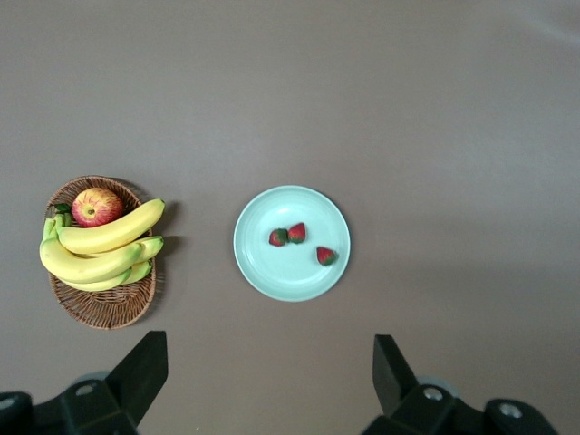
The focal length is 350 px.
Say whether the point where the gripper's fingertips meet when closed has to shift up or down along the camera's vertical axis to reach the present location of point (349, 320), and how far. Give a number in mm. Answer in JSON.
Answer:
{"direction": "down", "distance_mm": 114}

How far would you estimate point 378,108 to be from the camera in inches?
22.88

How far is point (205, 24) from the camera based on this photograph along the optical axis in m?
0.591

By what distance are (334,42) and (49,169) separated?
1.849 feet

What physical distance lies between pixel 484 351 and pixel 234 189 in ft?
1.711

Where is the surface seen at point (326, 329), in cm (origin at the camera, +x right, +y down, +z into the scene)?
(6.1, 19.5, 63.3)

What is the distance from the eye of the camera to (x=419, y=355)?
621mm

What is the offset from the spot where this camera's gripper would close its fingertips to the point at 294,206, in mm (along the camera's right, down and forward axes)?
(14, -89, 444)

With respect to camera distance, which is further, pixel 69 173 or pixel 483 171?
pixel 69 173

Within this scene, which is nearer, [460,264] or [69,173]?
[460,264]

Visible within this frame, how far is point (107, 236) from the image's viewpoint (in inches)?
22.02

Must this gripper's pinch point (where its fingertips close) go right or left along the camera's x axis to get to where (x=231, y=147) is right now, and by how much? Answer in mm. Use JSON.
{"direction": "left", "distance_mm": 96}

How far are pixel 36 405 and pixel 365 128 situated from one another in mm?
563

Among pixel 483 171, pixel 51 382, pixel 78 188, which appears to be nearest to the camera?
pixel 483 171

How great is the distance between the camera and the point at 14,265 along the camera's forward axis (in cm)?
67.9

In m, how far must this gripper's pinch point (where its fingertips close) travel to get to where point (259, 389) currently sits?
0.559

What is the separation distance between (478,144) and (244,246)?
427mm

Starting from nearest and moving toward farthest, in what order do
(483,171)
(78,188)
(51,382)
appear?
(483,171) < (78,188) < (51,382)

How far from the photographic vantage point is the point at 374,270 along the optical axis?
0.612 meters

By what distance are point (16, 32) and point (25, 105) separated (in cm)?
12.6

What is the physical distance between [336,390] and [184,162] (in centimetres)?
49.8

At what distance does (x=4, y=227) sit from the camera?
0.671 metres

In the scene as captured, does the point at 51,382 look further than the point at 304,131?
Yes

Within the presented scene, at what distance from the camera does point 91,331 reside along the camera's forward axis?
681 millimetres

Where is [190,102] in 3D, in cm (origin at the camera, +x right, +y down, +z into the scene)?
(-17.8, -20.6, 60.9)

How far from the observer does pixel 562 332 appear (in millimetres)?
592

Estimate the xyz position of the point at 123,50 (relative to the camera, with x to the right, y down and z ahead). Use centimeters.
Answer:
(-29.6, -30.0, 60.9)
